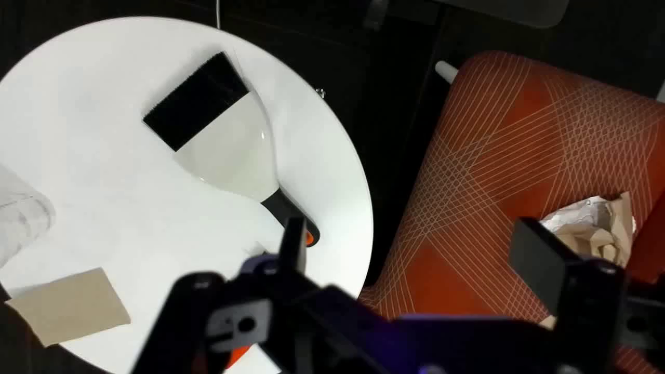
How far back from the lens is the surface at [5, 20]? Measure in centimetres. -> 117.4 centimetres
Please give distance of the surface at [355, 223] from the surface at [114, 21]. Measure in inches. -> 16.4 inches
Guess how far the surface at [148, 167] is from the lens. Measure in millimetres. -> 545 millimetres
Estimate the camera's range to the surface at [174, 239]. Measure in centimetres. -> 58.4 centimetres
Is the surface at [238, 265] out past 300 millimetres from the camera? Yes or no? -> yes
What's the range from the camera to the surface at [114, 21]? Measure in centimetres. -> 48.0 centimetres
